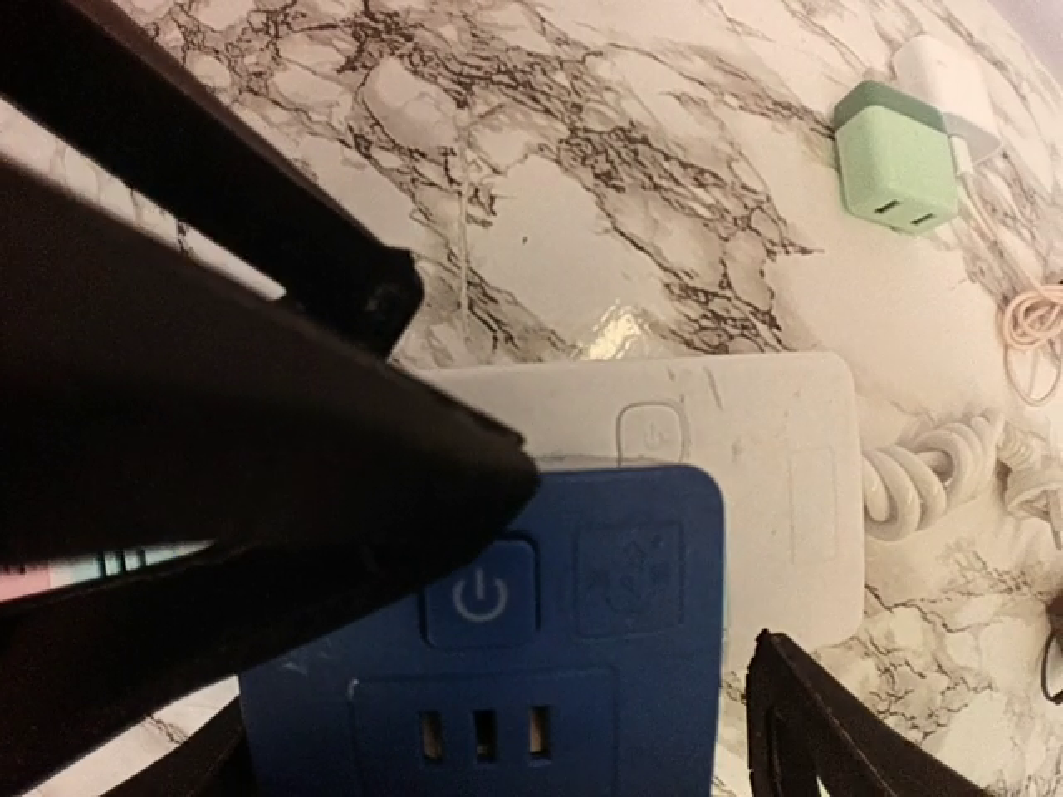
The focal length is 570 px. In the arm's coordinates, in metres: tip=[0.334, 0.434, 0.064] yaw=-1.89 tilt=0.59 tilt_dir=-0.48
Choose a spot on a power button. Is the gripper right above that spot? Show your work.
Power button: at (482, 606)
Spot straight below the gripper: (524, 685)
Offset right in the image ~ -0.009 m
Offset up in the image ~ 0.024 m
Image right, in the arm's axes = (cos(yaw), sin(yaw)) = (cos(-1.89), sin(-1.89)) = (-0.314, -0.949)
Image up, in the arm's axes = (-sin(yaw), cos(yaw)) = (0.949, -0.314)
Move = offset right * image right + offset up * image up = -0.009 * (-0.314, -0.949) + 0.024 * (0.949, -0.314) = (0.026, 0.001) m
Goal = tip + move = (0.334, 0.434) + (0.026, 0.001) = (0.360, 0.435) m
Distance to move = sqrt(0.026**2 + 0.001**2) = 0.026 m
Lined up (within 0.02 m)? 0.026 >= 0.02, so no
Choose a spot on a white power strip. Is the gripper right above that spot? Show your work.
White power strip: at (766, 422)
Spot straight below the gripper: (524, 685)
Offset right in the image ~ 0.061 m
Offset up in the image ~ 0.049 m
Image right, in the arm's axes = (cos(yaw), sin(yaw)) = (cos(-1.89), sin(-1.89)) = (-0.314, -0.949)
Image up, in the arm's axes = (-sin(yaw), cos(yaw)) = (0.949, -0.314)
Move = offset right * image right + offset up * image up = 0.061 * (-0.314, -0.949) + 0.049 * (0.949, -0.314) = (0.027, -0.073) m
Goal = tip + move = (0.334, 0.434) + (0.027, -0.073) = (0.361, 0.361) m
Distance to move = sqrt(0.027**2 + (-0.073)**2) = 0.078 m
Lined up (within 0.02 m)? 0.078 >= 0.02, so no
